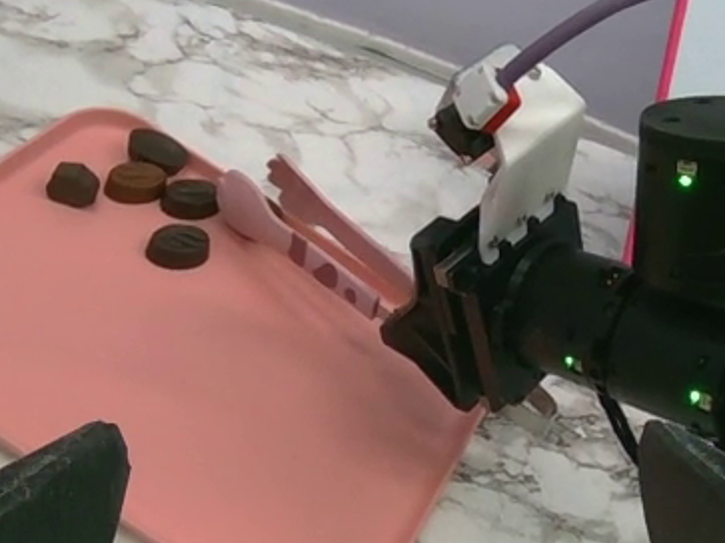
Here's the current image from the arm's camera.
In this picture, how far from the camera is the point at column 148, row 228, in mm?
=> Looks like 518 millimeters.
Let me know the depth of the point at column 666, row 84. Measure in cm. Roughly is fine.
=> That's 51 centimeters.
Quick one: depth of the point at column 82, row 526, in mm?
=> It's about 130 millimeters away.
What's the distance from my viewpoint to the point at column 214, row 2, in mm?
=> About 685 millimeters from the camera.
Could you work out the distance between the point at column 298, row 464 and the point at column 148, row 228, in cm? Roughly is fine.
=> Looks like 17 centimeters.
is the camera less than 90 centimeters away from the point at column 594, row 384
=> Yes
